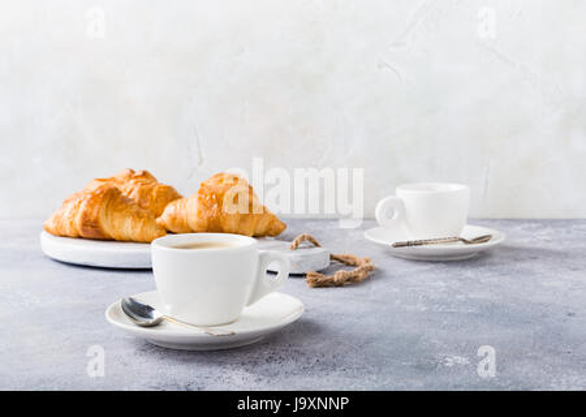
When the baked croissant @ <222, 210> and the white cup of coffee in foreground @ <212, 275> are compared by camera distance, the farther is the baked croissant.
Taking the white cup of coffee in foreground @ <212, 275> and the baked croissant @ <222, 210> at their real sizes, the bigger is the baked croissant.
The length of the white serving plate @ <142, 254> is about 27 cm.
